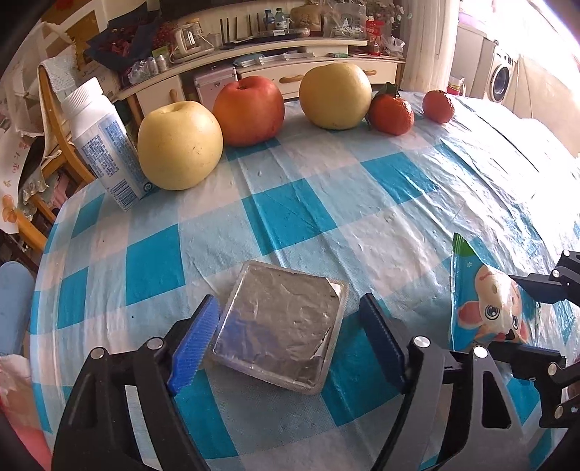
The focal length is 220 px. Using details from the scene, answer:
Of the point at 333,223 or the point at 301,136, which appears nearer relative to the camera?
the point at 333,223

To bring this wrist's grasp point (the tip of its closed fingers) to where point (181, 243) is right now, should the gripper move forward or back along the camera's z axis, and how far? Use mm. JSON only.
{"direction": "forward", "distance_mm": 23}

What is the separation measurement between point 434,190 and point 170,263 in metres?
0.226

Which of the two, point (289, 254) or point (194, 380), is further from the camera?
point (289, 254)

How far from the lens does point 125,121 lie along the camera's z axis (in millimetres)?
858

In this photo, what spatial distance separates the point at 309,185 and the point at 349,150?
0.213ft

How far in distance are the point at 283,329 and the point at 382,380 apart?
62 mm

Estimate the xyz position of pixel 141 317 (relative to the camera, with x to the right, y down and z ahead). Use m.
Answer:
(-0.103, 0.054, 0.121)

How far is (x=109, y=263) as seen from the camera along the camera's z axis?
0.148m

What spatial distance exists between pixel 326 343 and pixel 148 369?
0.265 ft

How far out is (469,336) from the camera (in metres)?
0.075

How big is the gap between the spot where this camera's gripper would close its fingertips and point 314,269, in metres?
0.023

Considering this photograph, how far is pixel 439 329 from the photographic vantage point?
0.107 m

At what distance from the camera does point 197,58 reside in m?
0.771

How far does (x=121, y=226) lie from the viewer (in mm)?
170

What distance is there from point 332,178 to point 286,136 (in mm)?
80

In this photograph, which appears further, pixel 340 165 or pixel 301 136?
pixel 301 136

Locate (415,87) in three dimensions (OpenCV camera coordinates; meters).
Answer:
(0.919, -1.131, 1.178)

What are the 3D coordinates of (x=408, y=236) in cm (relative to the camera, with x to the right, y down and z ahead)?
(8.3, -0.2, 14.4)

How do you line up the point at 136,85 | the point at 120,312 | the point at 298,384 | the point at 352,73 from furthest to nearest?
1. the point at 136,85
2. the point at 352,73
3. the point at 120,312
4. the point at 298,384

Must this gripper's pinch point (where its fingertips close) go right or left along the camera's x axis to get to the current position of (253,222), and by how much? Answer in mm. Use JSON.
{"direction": "left", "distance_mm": 27}

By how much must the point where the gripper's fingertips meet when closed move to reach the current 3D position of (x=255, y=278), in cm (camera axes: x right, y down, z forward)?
(-2.0, -1.3, -0.6)

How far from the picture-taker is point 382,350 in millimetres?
79

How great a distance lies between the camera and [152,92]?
77.4 cm

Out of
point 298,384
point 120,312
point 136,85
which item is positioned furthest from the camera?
point 136,85

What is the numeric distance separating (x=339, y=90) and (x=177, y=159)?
0.527ft

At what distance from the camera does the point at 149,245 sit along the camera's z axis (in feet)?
0.508
